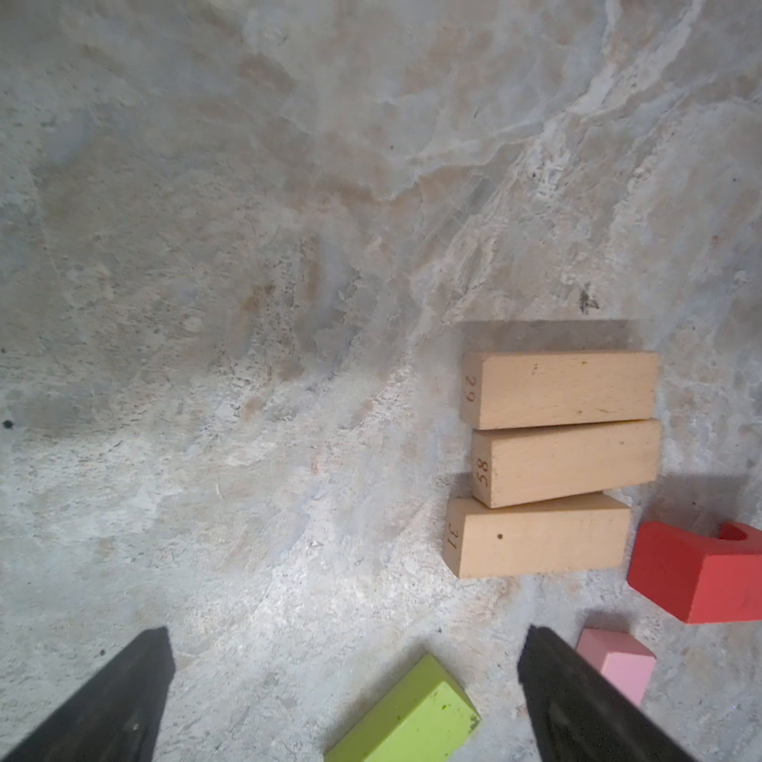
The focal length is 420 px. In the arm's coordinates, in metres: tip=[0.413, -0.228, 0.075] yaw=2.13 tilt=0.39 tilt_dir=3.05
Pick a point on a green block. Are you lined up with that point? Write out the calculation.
Green block: pixel (416, 726)
Spot straight below the gripper: (299, 525)
Gap right in the picture ≈ 0.043 m
Gap up in the picture ≈ -0.078 m
Picture right, in the arm's axes = (cos(yaw), sin(yaw)) = (cos(2.13), sin(2.13)) = (-0.531, 0.848)
Picture up, in the arm's axes = (-sin(yaw), cos(yaw)) = (-0.848, -0.531)
Move = gap right · picture right + gap up · picture up = 0.043 · (-0.531, 0.848) + (-0.078) · (-0.848, -0.531) = (0.043, 0.078) m
Target = tip + move = (0.413, -0.228) + (0.043, 0.078) = (0.456, -0.150) m
Length of the move = √(0.043² + 0.078²) = 0.089 m
Lined up (within 0.02 m)? 0.089 ≥ 0.02, so no
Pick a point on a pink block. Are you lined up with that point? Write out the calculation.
Pink block: pixel (620, 657)
Spot straight below the gripper: (299, 525)
Gap right in the picture ≈ 0.140 m
Gap up in the picture ≈ -0.067 m
Picture right, in the arm's axes = (cos(yaw), sin(yaw)) = (cos(2.13), sin(2.13)) = (-0.531, 0.848)
Picture up, in the arm's axes = (-sin(yaw), cos(yaw)) = (-0.848, -0.531)
Move = gap right · picture right + gap up · picture up = 0.140 · (-0.531, 0.848) + (-0.067) · (-0.848, -0.531) = (-0.018, 0.154) m
Target = tip + move = (0.413, -0.228) + (-0.018, 0.154) = (0.395, -0.074) m
Length of the move = √((-0.018)² + 0.154²) = 0.155 m
Lined up (within 0.02 m)? 0.155 ≥ 0.02, so no
